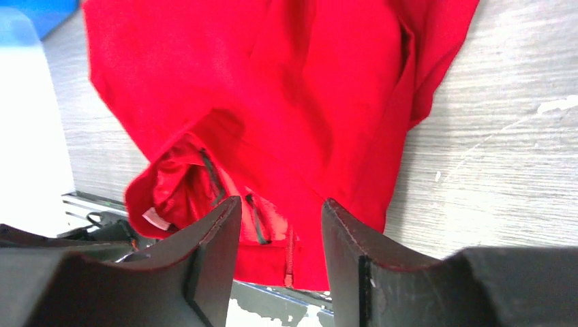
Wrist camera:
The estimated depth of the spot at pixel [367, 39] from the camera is 8.4 inches.
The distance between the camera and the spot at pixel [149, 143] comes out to 15.2 inches.
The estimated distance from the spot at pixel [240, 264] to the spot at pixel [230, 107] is 6.6 inches.
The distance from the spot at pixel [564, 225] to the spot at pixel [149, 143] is 16.6 inches.
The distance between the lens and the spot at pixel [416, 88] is 8.5 inches.
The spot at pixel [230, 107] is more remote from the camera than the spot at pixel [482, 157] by 3.2 inches.
